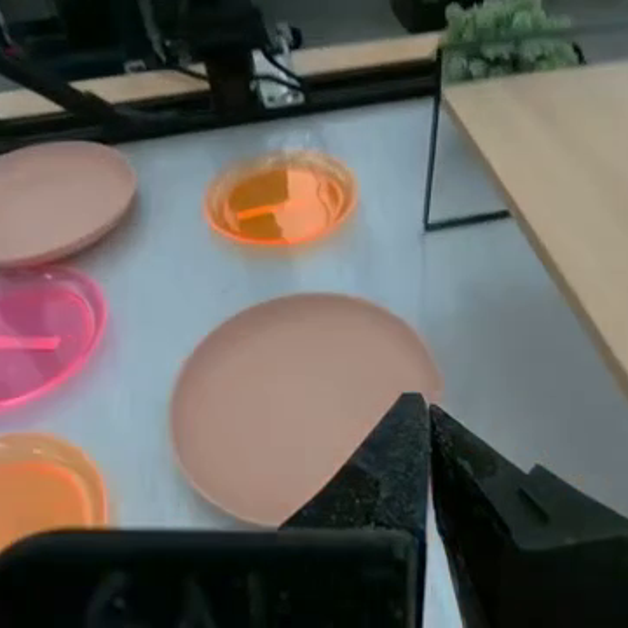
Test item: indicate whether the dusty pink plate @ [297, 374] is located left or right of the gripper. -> I'd say left.
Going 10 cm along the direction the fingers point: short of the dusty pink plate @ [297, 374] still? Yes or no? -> Yes.
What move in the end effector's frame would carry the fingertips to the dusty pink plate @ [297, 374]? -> Move 6.1 cm left, 13.7 cm down and 29.3 cm forward.
